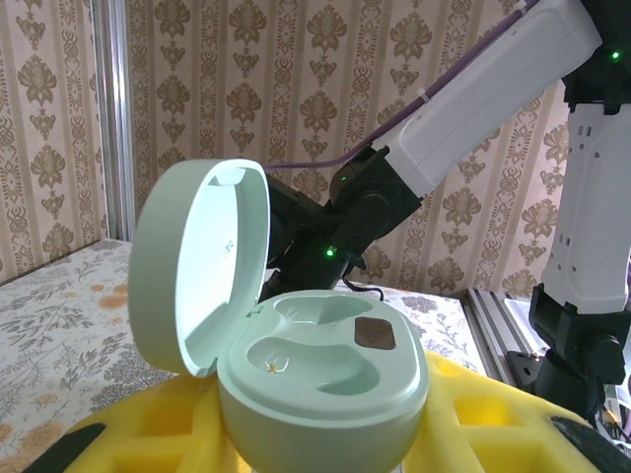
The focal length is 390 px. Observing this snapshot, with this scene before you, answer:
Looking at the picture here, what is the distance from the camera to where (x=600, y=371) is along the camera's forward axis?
0.37 m

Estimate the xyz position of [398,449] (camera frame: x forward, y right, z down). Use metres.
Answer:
(0.070, 0.015, 0.039)

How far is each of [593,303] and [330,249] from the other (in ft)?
0.86

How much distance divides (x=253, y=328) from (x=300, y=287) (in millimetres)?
251

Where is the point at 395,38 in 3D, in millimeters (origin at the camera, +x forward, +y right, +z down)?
(638, 129, -332)

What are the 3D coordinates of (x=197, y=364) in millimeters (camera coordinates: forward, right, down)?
(79, -25, 26)

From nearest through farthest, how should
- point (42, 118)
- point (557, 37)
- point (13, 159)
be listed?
1. point (557, 37)
2. point (13, 159)
3. point (42, 118)

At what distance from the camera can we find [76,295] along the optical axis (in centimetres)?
56.9

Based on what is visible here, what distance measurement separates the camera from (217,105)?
0.72 m

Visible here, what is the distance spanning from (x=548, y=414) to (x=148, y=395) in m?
0.07

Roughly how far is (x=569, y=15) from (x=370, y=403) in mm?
339

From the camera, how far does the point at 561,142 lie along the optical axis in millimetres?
637

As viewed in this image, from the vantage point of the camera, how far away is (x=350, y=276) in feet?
2.54

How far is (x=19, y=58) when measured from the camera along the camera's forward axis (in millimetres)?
561

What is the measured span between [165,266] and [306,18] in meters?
0.69

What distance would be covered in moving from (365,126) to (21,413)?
2.006ft

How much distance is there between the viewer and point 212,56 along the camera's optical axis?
2.278 ft

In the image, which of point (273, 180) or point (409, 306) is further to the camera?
point (409, 306)

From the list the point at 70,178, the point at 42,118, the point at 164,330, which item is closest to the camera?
the point at 164,330

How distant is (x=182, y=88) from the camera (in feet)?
2.36

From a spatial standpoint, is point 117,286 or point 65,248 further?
point 65,248

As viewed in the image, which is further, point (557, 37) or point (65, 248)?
point (65, 248)

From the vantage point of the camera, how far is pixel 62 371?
0.42 metres
